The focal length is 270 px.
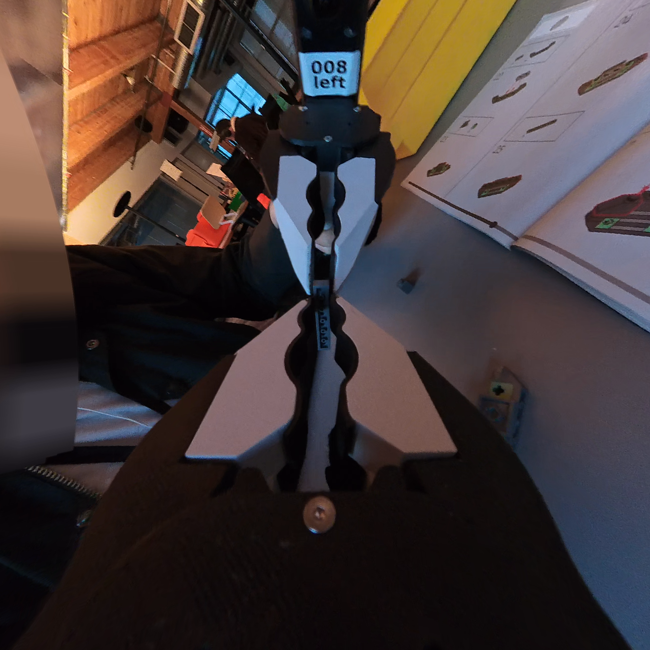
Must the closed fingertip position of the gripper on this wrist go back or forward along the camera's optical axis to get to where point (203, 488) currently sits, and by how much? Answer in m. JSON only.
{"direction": "back", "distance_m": 0.095}

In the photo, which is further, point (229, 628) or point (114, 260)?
point (114, 260)

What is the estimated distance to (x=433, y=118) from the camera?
12.43 inches

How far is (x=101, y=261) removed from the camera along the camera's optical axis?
0.353 meters

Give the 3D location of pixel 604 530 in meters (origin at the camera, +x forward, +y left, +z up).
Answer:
(0.092, -0.095, -0.070)

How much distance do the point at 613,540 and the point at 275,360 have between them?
0.416ft

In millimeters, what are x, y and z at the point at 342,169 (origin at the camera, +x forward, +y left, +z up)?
(179, -11, 102)

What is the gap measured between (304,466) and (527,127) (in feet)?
1.029

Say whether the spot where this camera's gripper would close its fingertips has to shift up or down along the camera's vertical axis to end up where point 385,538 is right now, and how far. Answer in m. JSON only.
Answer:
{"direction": "down", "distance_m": 0.050}

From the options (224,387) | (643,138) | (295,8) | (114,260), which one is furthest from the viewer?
(114,260)

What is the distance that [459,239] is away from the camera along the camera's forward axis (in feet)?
0.676

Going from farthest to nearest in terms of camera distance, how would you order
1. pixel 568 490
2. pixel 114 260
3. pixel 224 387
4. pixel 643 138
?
pixel 114 260
pixel 643 138
pixel 568 490
pixel 224 387

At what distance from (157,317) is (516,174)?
0.385 meters

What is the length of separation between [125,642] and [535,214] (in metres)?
0.226

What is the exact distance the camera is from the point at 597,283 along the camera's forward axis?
0.116m

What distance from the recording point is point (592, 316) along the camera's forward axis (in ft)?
0.399

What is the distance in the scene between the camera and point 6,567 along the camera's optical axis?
8.09 inches

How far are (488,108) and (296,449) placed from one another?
359 millimetres

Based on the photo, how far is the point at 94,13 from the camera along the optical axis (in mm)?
3656

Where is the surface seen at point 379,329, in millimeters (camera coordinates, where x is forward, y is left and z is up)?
(108, -21, -2)

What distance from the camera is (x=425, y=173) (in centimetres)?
28.8

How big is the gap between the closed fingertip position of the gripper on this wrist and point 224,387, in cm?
8.3

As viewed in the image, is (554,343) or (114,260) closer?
(554,343)

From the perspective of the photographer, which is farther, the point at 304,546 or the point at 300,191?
the point at 300,191

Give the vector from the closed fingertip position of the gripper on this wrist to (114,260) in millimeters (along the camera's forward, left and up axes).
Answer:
(208, 277, 73)

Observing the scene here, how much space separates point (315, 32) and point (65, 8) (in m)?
3.714

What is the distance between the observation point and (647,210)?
11.1 centimetres
